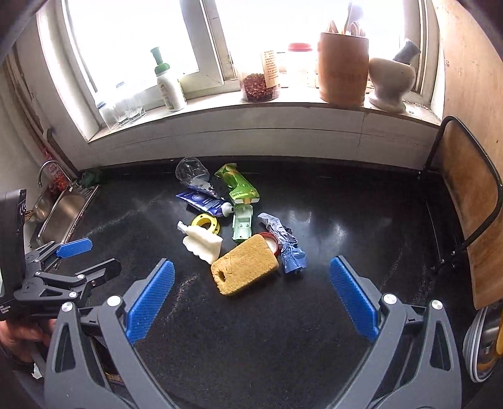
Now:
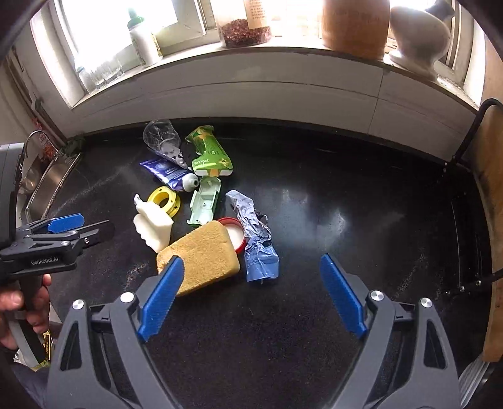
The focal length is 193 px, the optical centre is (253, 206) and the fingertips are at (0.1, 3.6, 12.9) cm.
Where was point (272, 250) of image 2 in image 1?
[300, 250]
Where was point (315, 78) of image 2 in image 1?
[315, 124]
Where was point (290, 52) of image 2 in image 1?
[297, 106]
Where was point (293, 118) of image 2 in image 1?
[299, 154]
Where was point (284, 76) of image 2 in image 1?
[293, 124]
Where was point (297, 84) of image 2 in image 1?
[302, 130]
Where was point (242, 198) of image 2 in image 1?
[271, 218]
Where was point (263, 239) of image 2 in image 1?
[293, 243]
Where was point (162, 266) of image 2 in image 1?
[216, 272]
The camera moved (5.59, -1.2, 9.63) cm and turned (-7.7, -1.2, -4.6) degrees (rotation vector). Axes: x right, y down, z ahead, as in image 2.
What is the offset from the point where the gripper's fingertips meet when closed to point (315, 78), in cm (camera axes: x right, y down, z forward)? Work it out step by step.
In image 1: (315, 124)
Lens distortion: too large to triangulate
Depth by eye: about 22.0 cm
Right of the camera: about 8.9 cm
Down from the camera: about -18.2 cm
Offset = (right, down, depth) - fingertips = (8.9, -18.2, 22.0) - (0.1, 3.6, 12.9) = (8.8, -21.8, 9.1) cm
Between the fingers? no
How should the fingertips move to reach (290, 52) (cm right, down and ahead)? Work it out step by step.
In image 1: (297, 106)
Lens distortion: significant, but it mostly cancels in the depth
Corrected for the turn = (297, 106) rotated by (7.7, 1.2, 4.6) degrees = (315, 74)
Parallax in x = 315 - 290 = 25 px
Pixels from centre = 315 - 253 = 62 px
Depth = (focal length * move right - pixels from centre * move ahead) / parallax = (193 * 5.59 - 62 * 9.63) / 25 = (1078.87 - 597.06) / 25 = 481.81 / 25 = 19.3 cm
Right of the camera: about 5.0 cm
Down from the camera: about -20.5 cm
Offset = (right, down, depth) - fingertips = (5.0, -20.5, 19.3) - (0.1, 3.6, 12.9) = (4.9, -24.1, 6.4) cm
Between the fingers? no
